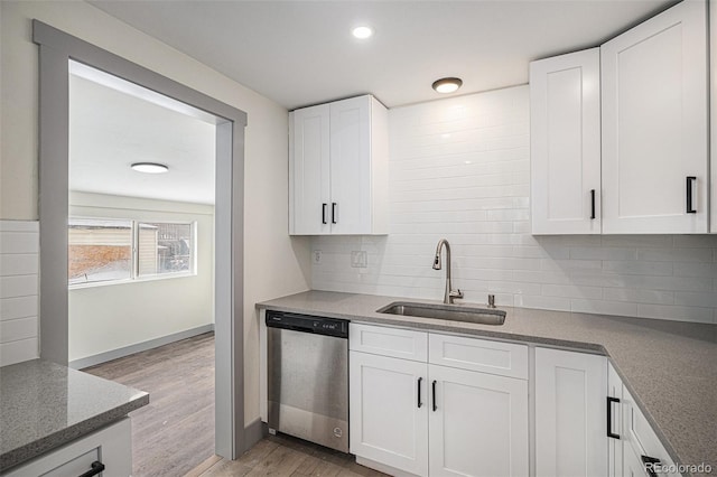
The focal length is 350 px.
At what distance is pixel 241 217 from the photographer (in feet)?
7.52

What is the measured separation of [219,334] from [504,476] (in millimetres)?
1798

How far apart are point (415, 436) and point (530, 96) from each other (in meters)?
2.00

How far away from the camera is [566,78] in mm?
1889

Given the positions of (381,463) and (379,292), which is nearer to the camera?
(381,463)

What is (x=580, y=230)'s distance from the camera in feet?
6.09

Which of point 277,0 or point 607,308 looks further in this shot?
point 607,308

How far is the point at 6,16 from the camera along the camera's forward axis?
1237 mm

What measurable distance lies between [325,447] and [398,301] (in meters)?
1.07

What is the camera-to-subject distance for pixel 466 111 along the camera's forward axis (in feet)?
8.09

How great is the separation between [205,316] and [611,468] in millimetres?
5764

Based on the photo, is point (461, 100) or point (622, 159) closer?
point (622, 159)

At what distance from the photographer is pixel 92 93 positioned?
200cm

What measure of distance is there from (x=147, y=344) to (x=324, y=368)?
13.0 feet

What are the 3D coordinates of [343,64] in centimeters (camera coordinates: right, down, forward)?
(-9, -100, 204)

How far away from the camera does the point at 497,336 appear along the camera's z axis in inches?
67.9

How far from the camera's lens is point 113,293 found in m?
4.76

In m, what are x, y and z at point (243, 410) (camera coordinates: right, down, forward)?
(-0.75, 1.12, 2.31)

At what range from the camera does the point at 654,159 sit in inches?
61.6

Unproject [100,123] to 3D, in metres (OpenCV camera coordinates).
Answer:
(-1.77, -0.79, 2.43)

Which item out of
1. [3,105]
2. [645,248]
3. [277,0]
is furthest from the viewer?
[645,248]

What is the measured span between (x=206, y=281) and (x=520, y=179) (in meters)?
5.46

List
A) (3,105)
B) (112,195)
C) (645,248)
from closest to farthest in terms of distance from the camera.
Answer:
(3,105)
(645,248)
(112,195)
